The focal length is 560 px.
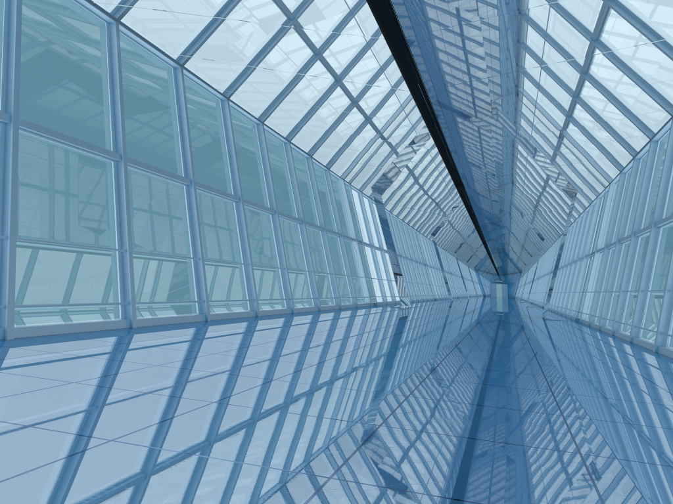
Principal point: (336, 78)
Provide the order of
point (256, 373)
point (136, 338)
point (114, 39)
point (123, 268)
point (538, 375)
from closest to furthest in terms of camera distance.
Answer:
point (256, 373)
point (538, 375)
point (136, 338)
point (123, 268)
point (114, 39)

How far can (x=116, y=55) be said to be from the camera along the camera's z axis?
8781mm

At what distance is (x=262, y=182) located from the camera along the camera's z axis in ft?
116

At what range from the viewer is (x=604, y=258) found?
1646cm

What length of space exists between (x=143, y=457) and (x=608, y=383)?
180 inches

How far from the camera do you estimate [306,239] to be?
15060 millimetres

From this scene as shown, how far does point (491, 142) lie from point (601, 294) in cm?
855

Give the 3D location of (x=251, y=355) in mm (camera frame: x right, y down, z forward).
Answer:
(-825, 2685, 5395)

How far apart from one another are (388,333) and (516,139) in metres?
5.05

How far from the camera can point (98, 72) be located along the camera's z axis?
47.2m

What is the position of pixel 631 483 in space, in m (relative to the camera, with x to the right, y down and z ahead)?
(1.25, 1.72, 2.36)

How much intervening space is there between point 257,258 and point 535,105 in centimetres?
2511

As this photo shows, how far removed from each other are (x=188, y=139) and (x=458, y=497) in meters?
8.70

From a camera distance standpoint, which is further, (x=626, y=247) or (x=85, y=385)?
(x=626, y=247)

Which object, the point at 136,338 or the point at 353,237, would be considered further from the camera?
the point at 353,237

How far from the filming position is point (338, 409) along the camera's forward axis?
3.36 m

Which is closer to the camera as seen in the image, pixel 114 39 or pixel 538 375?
pixel 538 375

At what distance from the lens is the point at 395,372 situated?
16.2ft

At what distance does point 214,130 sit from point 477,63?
34.1 meters

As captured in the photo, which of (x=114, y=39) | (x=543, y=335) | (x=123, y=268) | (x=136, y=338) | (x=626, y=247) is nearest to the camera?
(x=136, y=338)

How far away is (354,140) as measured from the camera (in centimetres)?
1354

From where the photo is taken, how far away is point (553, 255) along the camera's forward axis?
36.3 metres

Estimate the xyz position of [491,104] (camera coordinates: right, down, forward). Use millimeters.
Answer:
(2659, 431, 9517)
